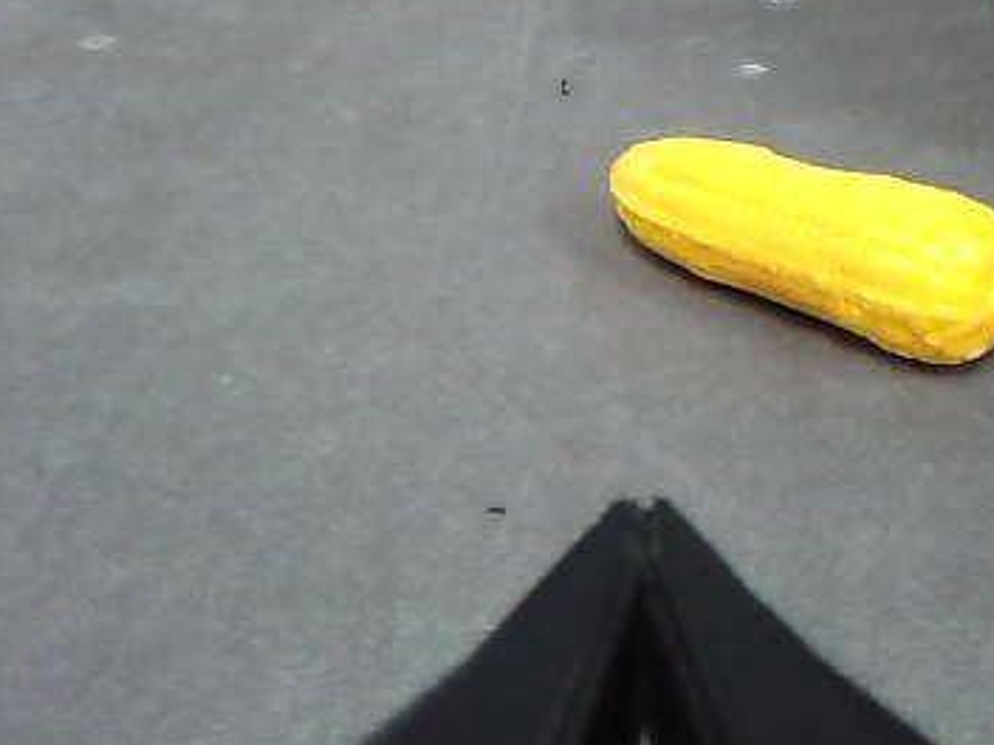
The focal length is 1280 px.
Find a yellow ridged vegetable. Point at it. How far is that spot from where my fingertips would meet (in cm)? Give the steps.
Where the fingertips would meet: pixel (650, 592), depth ~ 12.3 cm
Yellow ridged vegetable: pixel (817, 244), depth ~ 34.5 cm
Ahead = object depth - fingertip depth = 34.5 - 12.3 = 22.2 cm
Right of the fingertips ~ 4.7 cm
Down from the fingertips ~ -4.1 cm
Total distance = sqrt(ahead**2 + right**2 + down**2) = sqrt(22.2**2 + 4.7**2 + (-4.1)**2) = 23.1 cm
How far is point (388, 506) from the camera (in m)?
0.32
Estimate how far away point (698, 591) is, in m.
0.11
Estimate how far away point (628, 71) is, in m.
0.53
